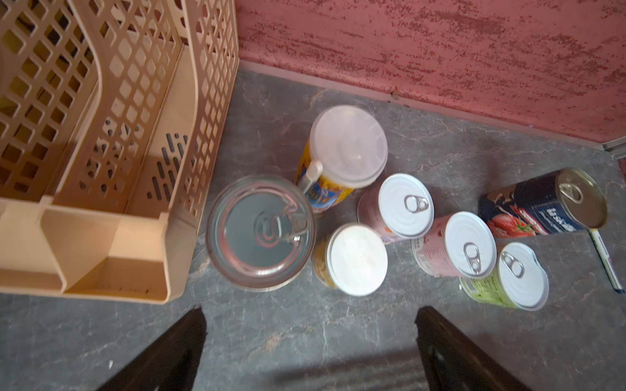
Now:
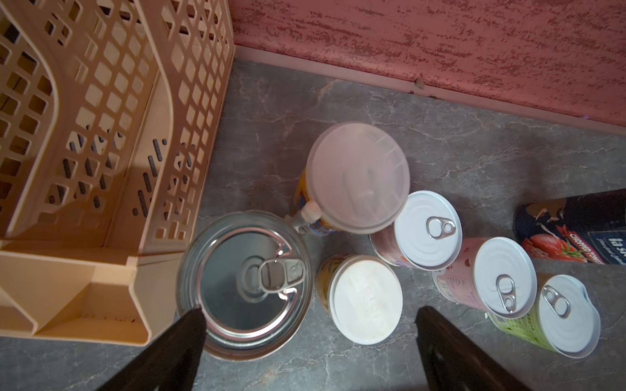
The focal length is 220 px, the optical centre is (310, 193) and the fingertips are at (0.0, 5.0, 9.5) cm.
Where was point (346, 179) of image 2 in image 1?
[340, 146]
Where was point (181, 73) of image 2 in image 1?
[205, 71]
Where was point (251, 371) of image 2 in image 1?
[255, 338]
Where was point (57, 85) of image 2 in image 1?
[102, 76]
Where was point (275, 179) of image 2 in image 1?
[275, 169]
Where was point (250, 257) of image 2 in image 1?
[264, 212]
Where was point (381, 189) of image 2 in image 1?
[367, 154]
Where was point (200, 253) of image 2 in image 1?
[225, 206]
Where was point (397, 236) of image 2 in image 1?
[381, 209]
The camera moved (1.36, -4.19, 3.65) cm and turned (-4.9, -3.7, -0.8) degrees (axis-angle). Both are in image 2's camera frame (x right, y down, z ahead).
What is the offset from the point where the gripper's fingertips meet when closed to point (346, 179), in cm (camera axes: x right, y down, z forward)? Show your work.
Same point in image 1: (340, 146)
Lens distortion: small
Without the rotation = (340, 146) rotated by (4.9, 3.7, 0.8) degrees = (356, 126)
Parallax in y = 126 − 179 = -53 px
Pixels from centre = 126 − 193 = -67 px
Depth = (focal length × move down − pixels from centre × move ahead) / parallax = (220 × (-4.19) − (-67) × 3.65) / (-53) = (-921.8 − (-244.55)) / (-53) = -677.25 / (-53) = 12.8 cm
Right of the camera = (x − centre x) × depth / focal length = (346 − 310) × 12.8 / 220 = 2.1 cm
Down from the camera = (y − centre y) × depth / focal length = (179 − 193) × 12.8 / 220 = -0.8 cm
Offset = (right, down, depth) − fingertips = (2.1, -0.8, 12.8) − (0.0, 5.0, 9.5) = (2.1, -5.8, 3.3) cm
Between the fingers? no
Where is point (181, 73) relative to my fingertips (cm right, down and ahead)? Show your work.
Same point in image 1: (205, 71)
Lens distortion: small
Without the rotation = (205, 71) rotated by (4.9, 3.7, 0.8) degrees = (219, 48)
Parallax in x = 219 − 181 = 38 px
Pixels from centre = 219 − 310 = -91 px
Depth = (focal length × move right − pixels from centre × move ahead) / parallax = (220 × 1.36 − (-91) × 3.65) / 38 = (299.2 − (-332.15)) / 38 = 631.35 / 38 = 16.6 cm
Right of the camera ≈ -9.8 cm
Down from the camera ≈ -8.6 cm
Offset = (right, down, depth) − fingertips = (-9.8, -8.6, 16.6) − (0.0, 5.0, 9.5) = (-9.8, -13.6, 7.1) cm
Between the fingers? no
